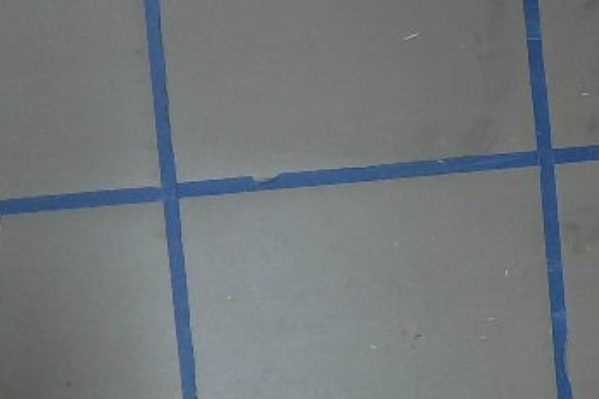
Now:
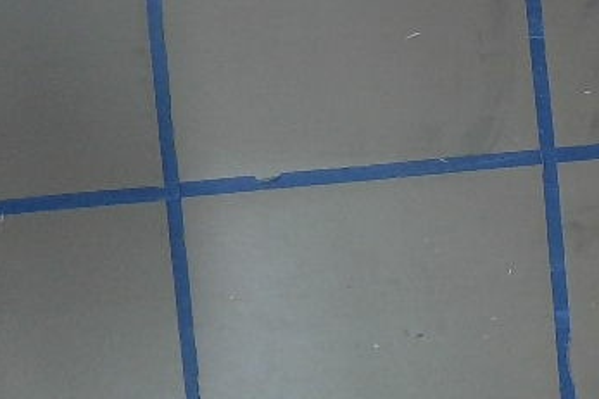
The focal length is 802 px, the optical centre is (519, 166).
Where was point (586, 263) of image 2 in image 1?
[583, 264]
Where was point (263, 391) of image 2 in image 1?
[260, 392]
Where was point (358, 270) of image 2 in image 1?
[355, 271]
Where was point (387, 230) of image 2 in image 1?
[385, 231]
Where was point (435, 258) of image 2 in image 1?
[433, 259]
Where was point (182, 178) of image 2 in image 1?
[179, 179]
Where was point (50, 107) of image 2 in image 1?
[48, 108]
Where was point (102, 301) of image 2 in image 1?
[100, 302]
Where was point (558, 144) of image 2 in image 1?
[555, 145]
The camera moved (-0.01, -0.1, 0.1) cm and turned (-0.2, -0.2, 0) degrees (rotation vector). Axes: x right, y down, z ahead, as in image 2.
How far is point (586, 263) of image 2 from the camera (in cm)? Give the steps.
Match in image 1: (583, 264)
Lens distortion: small
With the camera's turn undone = (583, 264) rotated by (0.2, 0.2, 0) degrees = (586, 261)
Shift in y = 261 − 263 = -2 px, too small to triangulate
Estimated depth ≈ 52.0 cm
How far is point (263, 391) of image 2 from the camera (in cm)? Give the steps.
Match in image 1: (260, 392)
Lens distortion: small
With the camera's turn undone = (260, 392) rotated by (0.2, 0.2, 0) degrees = (263, 389)
Shift in y = 389 − 391 = -2 px, too small to triangulate
Estimated depth ≈ 52.3 cm
